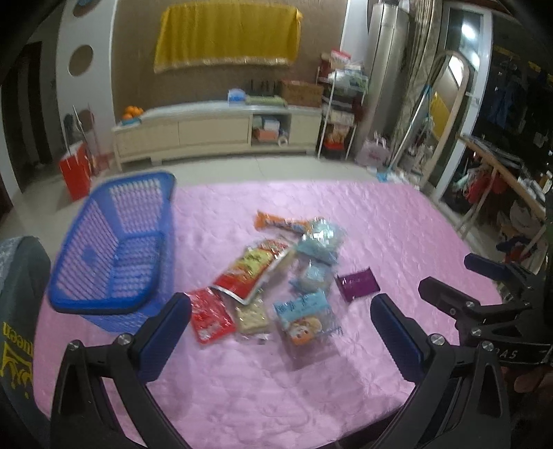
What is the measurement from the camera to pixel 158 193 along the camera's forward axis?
0.31 m

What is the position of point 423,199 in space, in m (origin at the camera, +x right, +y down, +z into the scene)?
(0.478, -0.109, 0.581)

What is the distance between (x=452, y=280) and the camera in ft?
1.22

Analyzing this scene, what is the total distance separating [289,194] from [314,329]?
0.34 metres

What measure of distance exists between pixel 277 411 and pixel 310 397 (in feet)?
0.16

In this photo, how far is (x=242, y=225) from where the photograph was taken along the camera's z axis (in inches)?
17.12

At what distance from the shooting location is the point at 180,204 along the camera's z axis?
1.512 ft

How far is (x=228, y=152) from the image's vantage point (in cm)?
146.8

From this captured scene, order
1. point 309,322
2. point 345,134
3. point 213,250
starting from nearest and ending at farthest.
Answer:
point 309,322
point 213,250
point 345,134

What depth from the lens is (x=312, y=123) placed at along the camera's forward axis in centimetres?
151.5

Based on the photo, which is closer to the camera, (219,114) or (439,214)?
(439,214)

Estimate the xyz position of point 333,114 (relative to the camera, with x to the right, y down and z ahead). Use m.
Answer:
(0.420, -0.924, 1.440)

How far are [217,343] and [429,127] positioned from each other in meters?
2.72

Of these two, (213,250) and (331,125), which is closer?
(213,250)

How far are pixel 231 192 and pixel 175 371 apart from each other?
410 millimetres

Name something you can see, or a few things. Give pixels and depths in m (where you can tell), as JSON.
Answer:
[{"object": "blue mesh basket", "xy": [114, 249]}, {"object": "dark cushioned seat", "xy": [17, 311]}, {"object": "red packet", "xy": [209, 316], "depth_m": 0.287}, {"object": "cartoon pack", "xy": [304, 319], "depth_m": 0.283}, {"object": "red bag", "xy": [74, 171]}, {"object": "red-and-yellow pouch", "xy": [252, 271], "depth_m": 0.318}]

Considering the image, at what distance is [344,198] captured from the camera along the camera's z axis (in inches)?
20.86

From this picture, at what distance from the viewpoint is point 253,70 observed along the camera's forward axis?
52.73 inches
